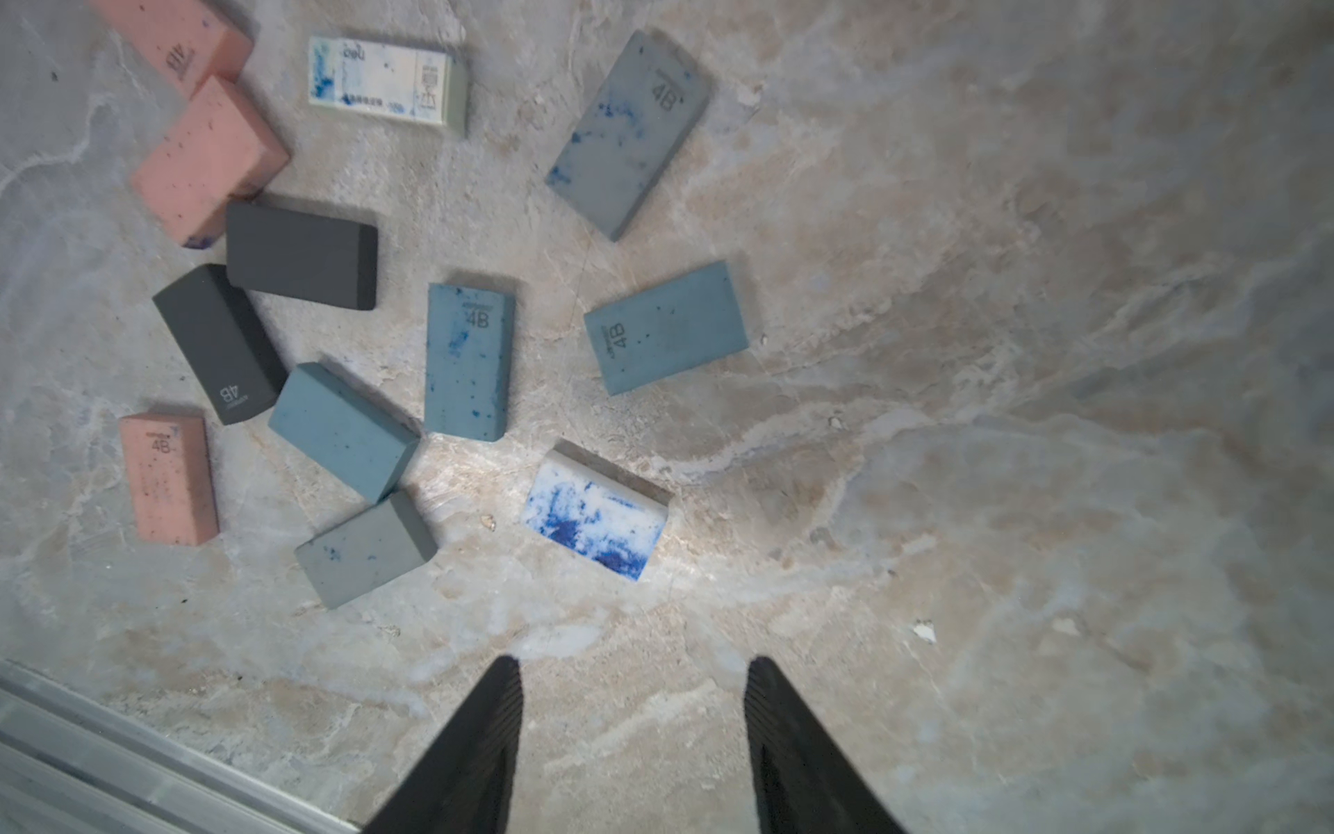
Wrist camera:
Operator: Cropping slivers off the image's lower edge, which object is lost sooner, the teal eraser near column 344, row 432 or the white eraser near column 377, row 79?
Robot: the teal eraser
Operator: Relative to the white eraser near column 377, row 79, is steering to the right a move away from or toward it?
Robot: away from
